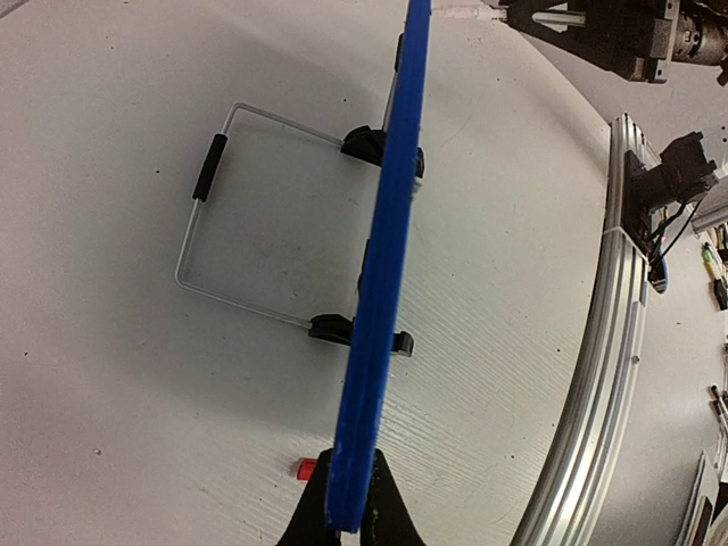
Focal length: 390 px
Q: Given the spot at (573, 275) and the spot at (338, 196), return the one farther from the camera. Answer in a sentence.
A: The spot at (573, 275) is deeper.
Q: Given the spot at (176, 218) and the spot at (346, 132), return the one farther from the camera. Answer in a sentence.
A: The spot at (346, 132) is deeper.
Q: Given the spot at (561, 292) and the spot at (168, 456), return the one farther from the camera. Answer in a sentence.
A: The spot at (561, 292) is deeper.
Q: How far does the spot at (120, 284) lie from the point of view of this shot? No need to be exact. Answer in a sentence.
A: The camera is 223 millimetres from the spot at (120, 284).
Q: The spot at (120, 284) and the spot at (561, 292): distance? No need to be exact. Answer in a sentence.
A: They're about 409 millimetres apart.
